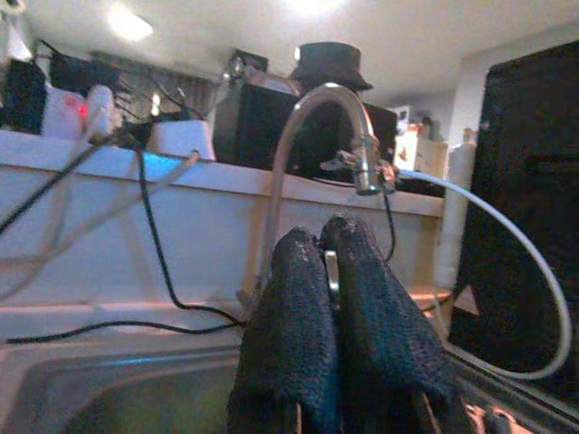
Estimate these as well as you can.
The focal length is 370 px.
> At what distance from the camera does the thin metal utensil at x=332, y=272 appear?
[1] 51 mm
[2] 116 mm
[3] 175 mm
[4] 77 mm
4
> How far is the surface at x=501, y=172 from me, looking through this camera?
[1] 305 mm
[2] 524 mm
2
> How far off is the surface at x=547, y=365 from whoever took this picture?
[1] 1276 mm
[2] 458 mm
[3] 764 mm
2
